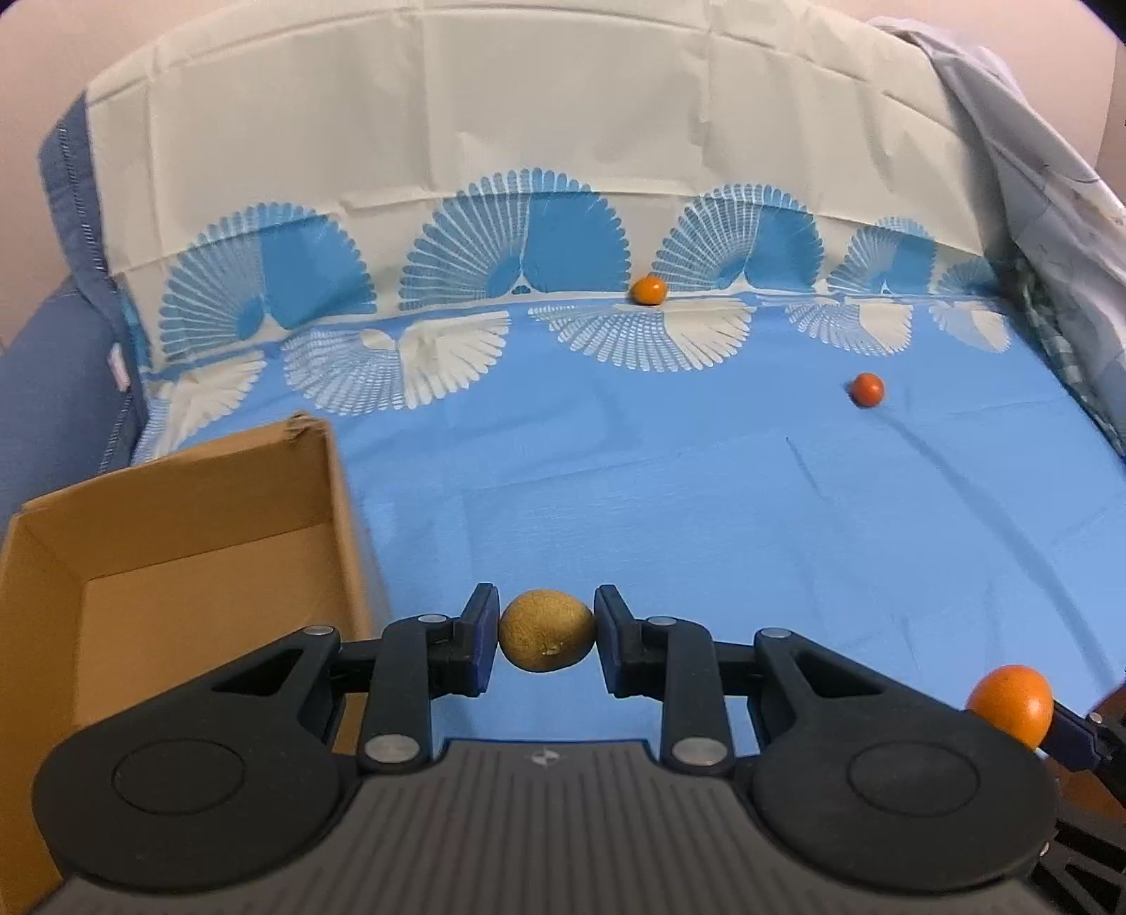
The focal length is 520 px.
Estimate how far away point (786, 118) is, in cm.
49.0
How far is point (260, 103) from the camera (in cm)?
36.6
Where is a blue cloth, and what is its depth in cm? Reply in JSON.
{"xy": [704, 507], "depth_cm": 41.4}
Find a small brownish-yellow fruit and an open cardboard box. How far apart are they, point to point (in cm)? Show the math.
Small brownish-yellow fruit: pixel (546, 639), depth ~ 13.1 cm
Open cardboard box: pixel (212, 535), depth ~ 32.8 cm
Offset across the image ~ 24.9 cm
Depth offset = 32.8 - 13.1 = 19.7 cm
Straight-line distance = sqrt(offset across the image**2 + depth offset**2) = sqrt(24.9**2 + 19.7**2) = 31.8 cm
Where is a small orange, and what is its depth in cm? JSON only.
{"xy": [648, 291], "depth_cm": 58.4}
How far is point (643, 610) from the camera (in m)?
0.36
